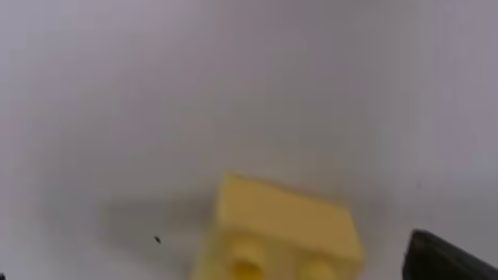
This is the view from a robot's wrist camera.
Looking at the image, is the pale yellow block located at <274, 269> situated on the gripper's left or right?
Right
